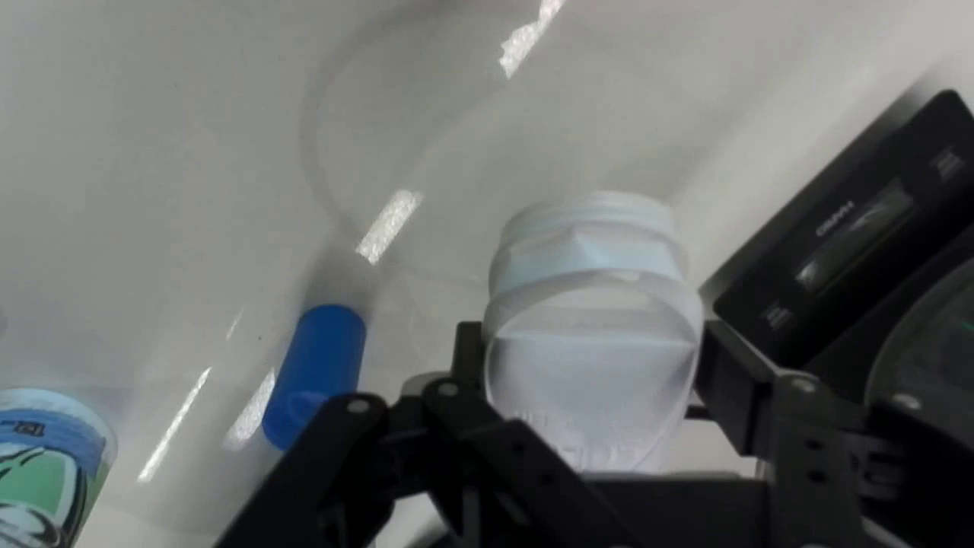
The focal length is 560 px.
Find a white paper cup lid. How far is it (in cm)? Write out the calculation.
Location: (593, 304)
Endpoints: (483, 318), (701, 343)
Size in pixels = sqrt((701 - 483)^2 + (343 - 318)^2) = 219 px
Physical size ≈ 5.8 cm
Distance from the camera = focal length * physical size / size in pixels = 560 * 5.8 / 219 = 14.8 cm
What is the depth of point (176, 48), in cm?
18.8
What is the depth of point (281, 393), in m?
0.19
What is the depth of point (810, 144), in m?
0.23
